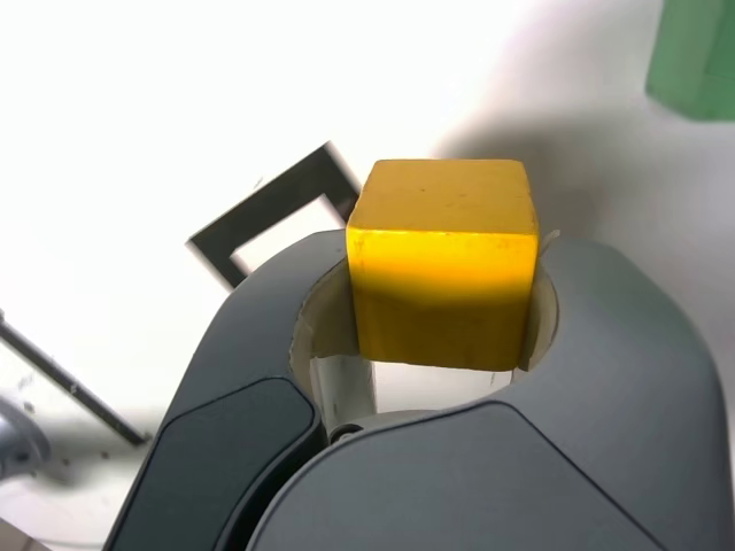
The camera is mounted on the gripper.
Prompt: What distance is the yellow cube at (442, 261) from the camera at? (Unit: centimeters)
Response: 9.3cm

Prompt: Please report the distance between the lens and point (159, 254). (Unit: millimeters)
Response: 245mm

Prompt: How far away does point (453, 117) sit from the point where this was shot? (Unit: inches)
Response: 7.0in

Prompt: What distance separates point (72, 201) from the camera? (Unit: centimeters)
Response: 23.7cm

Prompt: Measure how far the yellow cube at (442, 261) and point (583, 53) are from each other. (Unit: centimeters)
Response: 11.8cm

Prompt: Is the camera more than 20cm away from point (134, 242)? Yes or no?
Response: yes

